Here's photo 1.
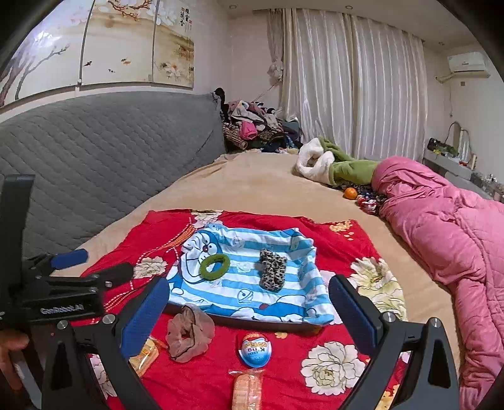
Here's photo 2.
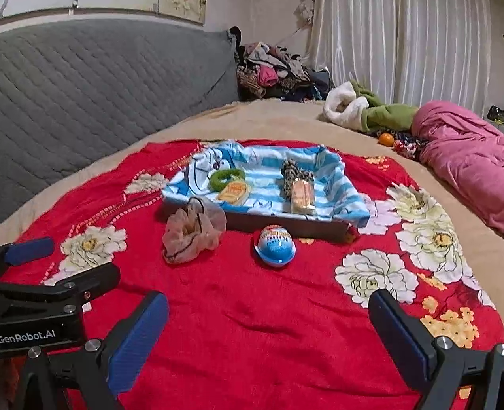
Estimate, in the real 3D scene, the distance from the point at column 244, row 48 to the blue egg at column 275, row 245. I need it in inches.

88.7 inches

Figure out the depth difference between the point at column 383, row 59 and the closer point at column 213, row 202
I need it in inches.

63.3 inches

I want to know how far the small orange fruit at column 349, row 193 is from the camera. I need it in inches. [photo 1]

32.7 inches

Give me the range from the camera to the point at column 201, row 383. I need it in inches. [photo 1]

8.6 inches

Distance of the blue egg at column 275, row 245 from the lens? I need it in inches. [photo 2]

11.5 inches

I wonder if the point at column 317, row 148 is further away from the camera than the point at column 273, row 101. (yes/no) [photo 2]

No

